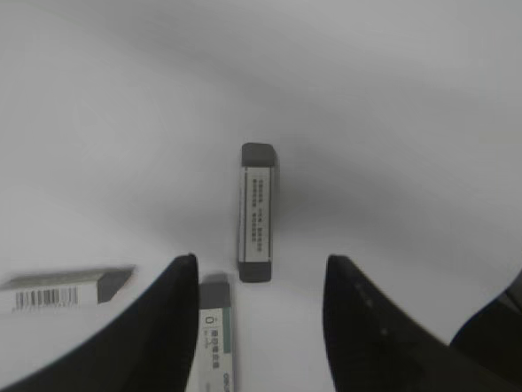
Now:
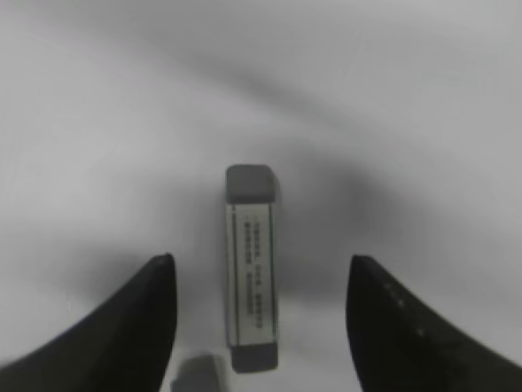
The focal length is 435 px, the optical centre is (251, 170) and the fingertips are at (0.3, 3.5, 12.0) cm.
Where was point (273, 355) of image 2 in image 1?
[268, 271]
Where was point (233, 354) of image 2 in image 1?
[240, 268]
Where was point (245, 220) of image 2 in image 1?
[253, 177]
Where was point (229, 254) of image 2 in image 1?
[241, 200]
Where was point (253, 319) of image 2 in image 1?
[255, 245]
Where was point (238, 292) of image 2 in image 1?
[246, 225]
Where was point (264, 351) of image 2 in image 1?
[262, 268]
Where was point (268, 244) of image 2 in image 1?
[268, 194]
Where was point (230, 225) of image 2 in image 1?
[243, 181]
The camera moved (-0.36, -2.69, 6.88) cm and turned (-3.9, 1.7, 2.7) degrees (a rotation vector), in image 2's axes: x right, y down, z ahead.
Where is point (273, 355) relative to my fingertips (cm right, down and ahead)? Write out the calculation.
In image 1: (268, 271)
Lens distortion: small
With the camera's turn undone = (268, 271) rotated by (3.9, -1.7, -2.7) degrees = (259, 240)
Parallax in y = 240 - 355 = -115 px
Pixels from centre = 240 - 170 = 70 px
Depth = (focal length * move down - pixels from centre * move ahead) / parallax = (435 * (-2.69) - 70 * 6.88) / (-115) = (-1170.15 - 481.6) / (-115) = -1651.75 / (-115) = 14.4 cm
Right of the camera = (x - centre x) * depth / focal length = (273 - 251) * 14.4 / 435 = 0.7 cm
Down from the camera = (y - centre y) * depth / focal length = (355 - 170) * 14.4 / 435 = 6.1 cm
Offset = (right, down, depth) - fingertips = (0.7, 6.1, 14.4) - (0.3, 3.5, 12.0) = (0.4, 2.6, 2.4) cm
Between the fingers? no
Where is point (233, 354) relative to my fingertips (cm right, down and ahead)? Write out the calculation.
In image 1: (240, 268)
Lens distortion: small
With the camera's turn undone = (240, 268) rotated by (3.9, -1.7, -2.7) degrees = (231, 238)
Parallax in y = 238 - 354 = -116 px
Pixels from centre = 238 - 170 = 68 px
Depth = (focal length * move down - pixels from centre * move ahead) / parallax = (435 * (-2.69) - 68 * 6.88) / (-116) = (-1170.15 - 467.84) / (-116) = -1637.99 / (-116) = 14.1 cm
Right of the camera = (x - centre x) * depth / focal length = (233 - 251) * 14.1 / 435 = -0.6 cm
Down from the camera = (y - centre y) * depth / focal length = (354 - 170) * 14.1 / 435 = 6.0 cm
Offset = (right, down, depth) - fingertips = (-0.6, 6.0, 14.1) - (0.3, 3.5, 12.0) = (-0.9, 2.5, 2.1) cm
Between the fingers? no
